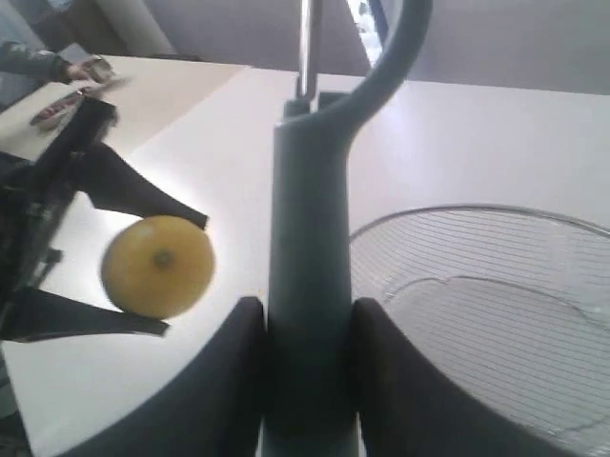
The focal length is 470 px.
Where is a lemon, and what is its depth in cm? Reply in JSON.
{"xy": [157, 264], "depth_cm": 21.8}
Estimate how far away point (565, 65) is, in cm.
88.2
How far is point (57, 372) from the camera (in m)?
0.617
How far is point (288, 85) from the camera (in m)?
0.972
